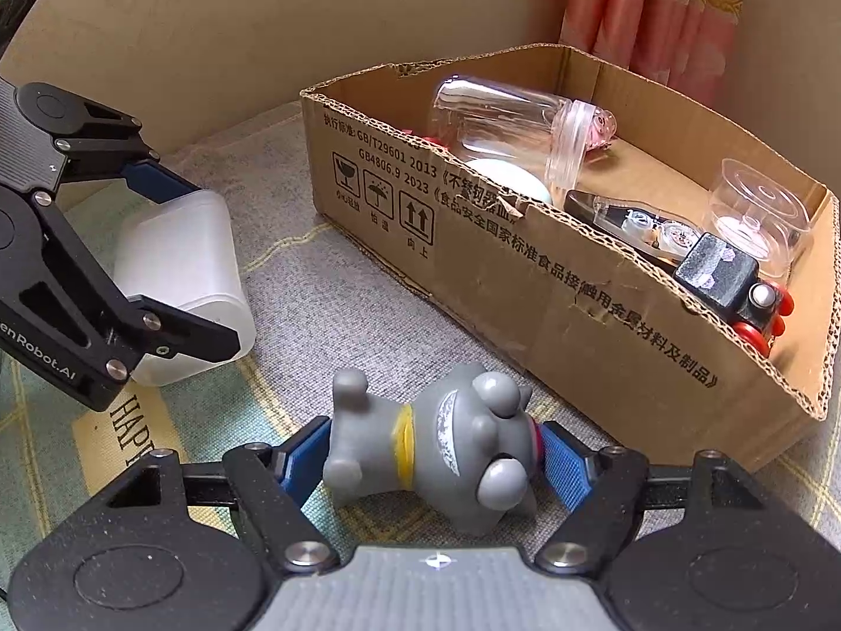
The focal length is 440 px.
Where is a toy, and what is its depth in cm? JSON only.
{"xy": [463, 446], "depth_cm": 10.9}
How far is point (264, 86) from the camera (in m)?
0.327
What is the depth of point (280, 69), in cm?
32.7
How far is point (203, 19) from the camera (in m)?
0.242
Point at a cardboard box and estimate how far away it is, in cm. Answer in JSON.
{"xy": [564, 300], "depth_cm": 13.7}
